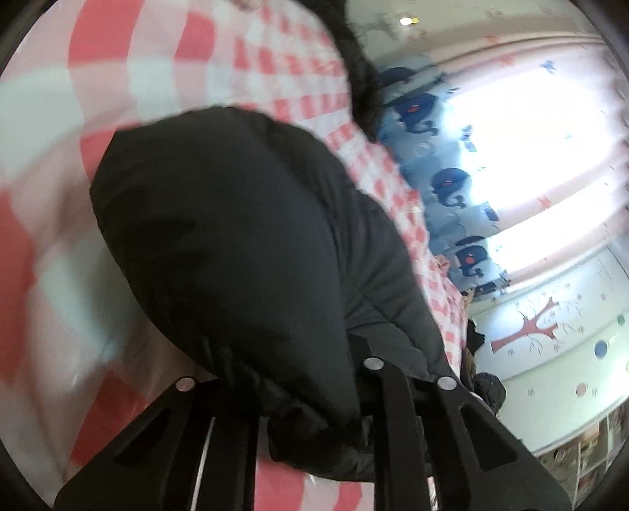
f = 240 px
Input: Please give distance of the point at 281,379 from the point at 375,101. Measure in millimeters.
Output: 1014 mm.
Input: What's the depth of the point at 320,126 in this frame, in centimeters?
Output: 52.4 cm.
